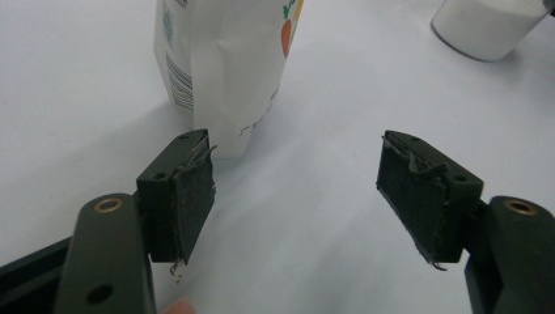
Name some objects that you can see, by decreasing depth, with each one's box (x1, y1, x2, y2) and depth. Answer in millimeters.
white cup: [432, 0, 555, 61], 250 mm
white packaging bag: [154, 0, 302, 158], 95 mm

